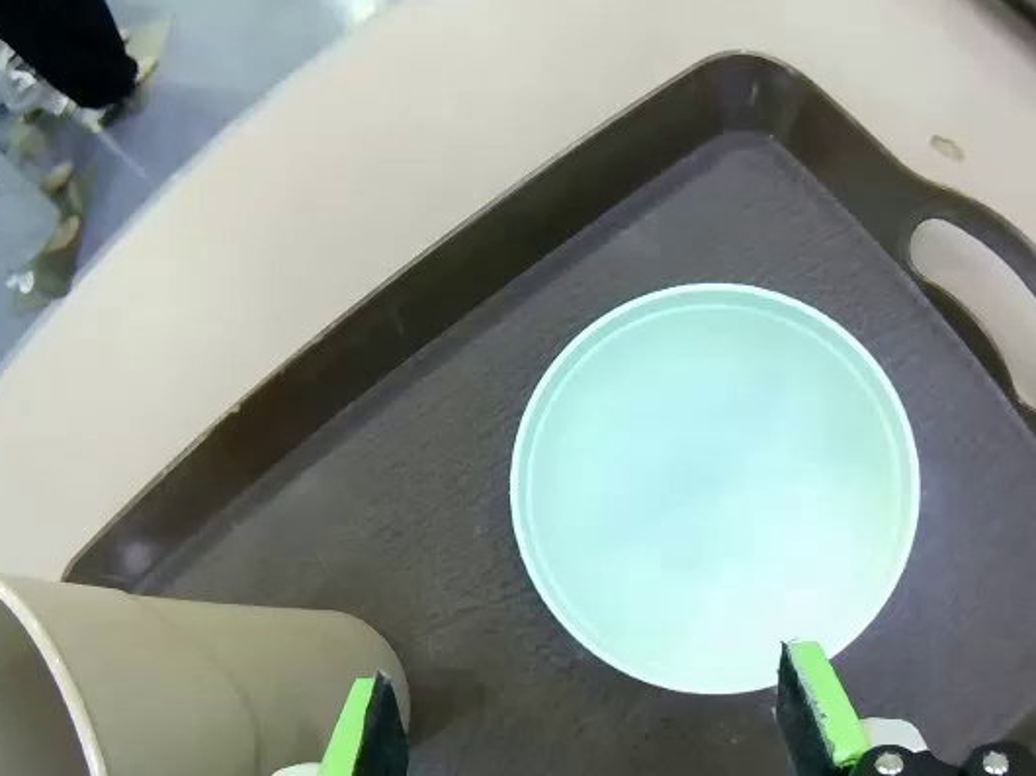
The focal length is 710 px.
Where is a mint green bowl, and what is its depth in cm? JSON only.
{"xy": [716, 464], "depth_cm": 22.1}
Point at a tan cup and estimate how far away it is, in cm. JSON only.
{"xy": [100, 708], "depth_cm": 9.5}
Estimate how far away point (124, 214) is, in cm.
152.5
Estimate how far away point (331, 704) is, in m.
0.178
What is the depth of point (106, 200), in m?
1.551
